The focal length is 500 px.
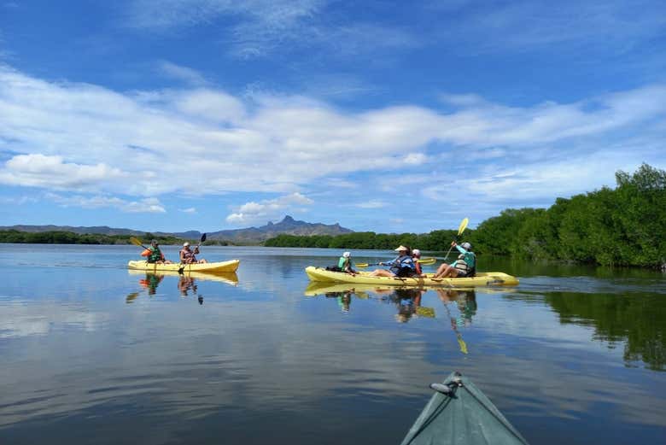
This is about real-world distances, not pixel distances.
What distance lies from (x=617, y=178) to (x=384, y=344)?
53.2 m

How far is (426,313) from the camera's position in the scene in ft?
53.7

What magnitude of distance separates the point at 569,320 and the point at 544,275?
24870 mm

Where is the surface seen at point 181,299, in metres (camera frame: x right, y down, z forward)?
(-5.88, 2.98, 19.58)

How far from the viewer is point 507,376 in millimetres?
8836

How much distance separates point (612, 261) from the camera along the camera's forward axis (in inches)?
2173

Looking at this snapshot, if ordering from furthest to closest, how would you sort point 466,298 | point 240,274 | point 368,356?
point 240,274 → point 466,298 → point 368,356

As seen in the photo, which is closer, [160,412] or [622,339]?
[160,412]

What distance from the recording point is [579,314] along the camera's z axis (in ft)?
54.5

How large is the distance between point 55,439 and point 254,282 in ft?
72.6

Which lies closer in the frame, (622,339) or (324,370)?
(324,370)

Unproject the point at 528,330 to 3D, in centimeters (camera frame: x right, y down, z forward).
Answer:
(525, 289, 1359)

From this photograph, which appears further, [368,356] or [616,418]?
[368,356]

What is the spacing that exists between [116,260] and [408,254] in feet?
116

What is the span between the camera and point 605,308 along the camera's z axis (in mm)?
18156

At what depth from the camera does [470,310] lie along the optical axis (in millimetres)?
17453

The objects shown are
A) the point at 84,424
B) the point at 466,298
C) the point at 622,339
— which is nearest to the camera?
the point at 84,424

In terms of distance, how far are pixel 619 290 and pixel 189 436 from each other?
2478cm

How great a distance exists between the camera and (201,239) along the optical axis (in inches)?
1439

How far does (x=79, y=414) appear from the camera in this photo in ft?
22.3

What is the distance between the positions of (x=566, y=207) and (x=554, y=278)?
150 feet

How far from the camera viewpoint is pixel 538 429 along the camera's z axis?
6.46m

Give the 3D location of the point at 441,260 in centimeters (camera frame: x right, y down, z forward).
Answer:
(1491, 530, 6969)
